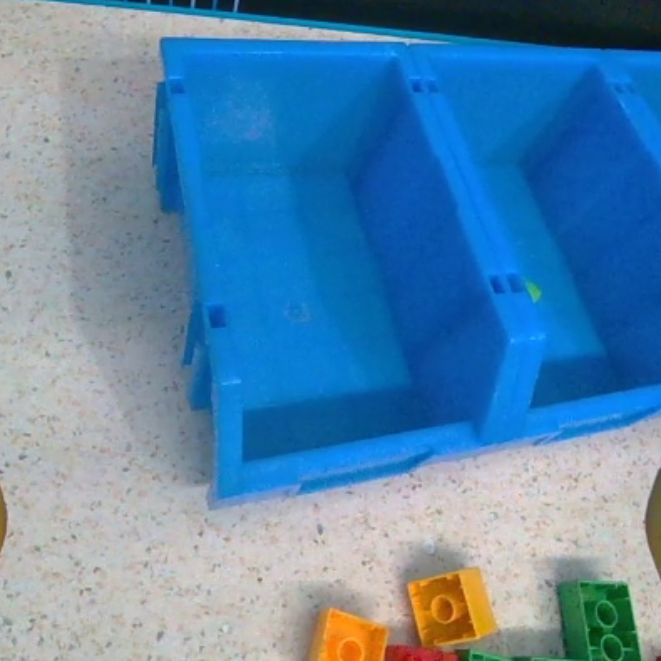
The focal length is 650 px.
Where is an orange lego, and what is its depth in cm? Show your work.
Pixel: (452, 606)
Endpoints: (416, 617), (487, 600)
Size in pixels = sqrt((487 - 416)^2 + (617 - 600)^2) = 73 px
True size: about 3.8 cm
Depth = focal length * true size / size in pixels = 650 * 3.8 / 73 = 33.8 cm
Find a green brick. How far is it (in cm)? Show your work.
Pixel: (598, 609)
Endpoints: (562, 626), (633, 617)
Size in pixels = sqrt((633 - 562)^2 + (626 - 617)^2) = 72 px
True size: about 3.8 cm
Depth = focal length * true size / size in pixels = 650 * 3.8 / 72 = 34.3 cm
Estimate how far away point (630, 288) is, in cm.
42.4
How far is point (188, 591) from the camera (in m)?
0.324
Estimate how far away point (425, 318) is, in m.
0.384
